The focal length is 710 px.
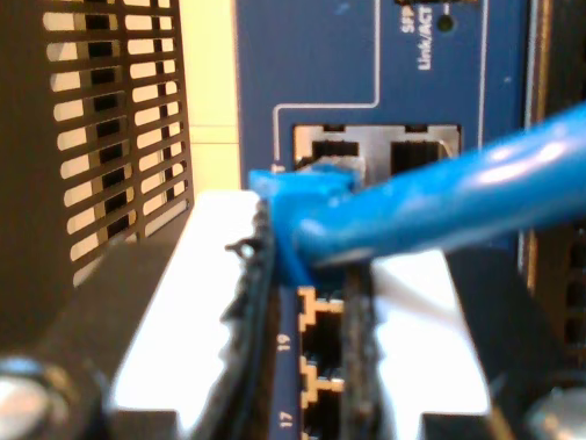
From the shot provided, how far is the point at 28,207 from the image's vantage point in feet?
1.084

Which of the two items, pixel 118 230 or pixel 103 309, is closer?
pixel 103 309

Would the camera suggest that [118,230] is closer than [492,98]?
No

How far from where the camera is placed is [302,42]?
109 millimetres

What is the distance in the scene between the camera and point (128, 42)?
1.398ft

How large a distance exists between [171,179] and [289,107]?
15.82 inches

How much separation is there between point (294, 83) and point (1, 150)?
234mm

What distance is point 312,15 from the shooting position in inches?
4.25

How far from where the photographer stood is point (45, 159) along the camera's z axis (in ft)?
1.123

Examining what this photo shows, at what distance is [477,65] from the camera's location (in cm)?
10.6

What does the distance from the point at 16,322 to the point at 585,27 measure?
0.959ft

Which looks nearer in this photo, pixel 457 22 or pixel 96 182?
pixel 457 22

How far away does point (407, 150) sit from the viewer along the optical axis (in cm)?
11.1

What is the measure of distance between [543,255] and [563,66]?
2.7 centimetres

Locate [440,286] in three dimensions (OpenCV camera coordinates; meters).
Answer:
(0.017, 0.008, 0.083)

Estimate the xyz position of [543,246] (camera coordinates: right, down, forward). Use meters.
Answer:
(0.036, 0.004, 0.101)

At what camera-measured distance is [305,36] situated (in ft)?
0.357

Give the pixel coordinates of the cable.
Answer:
(498,190)
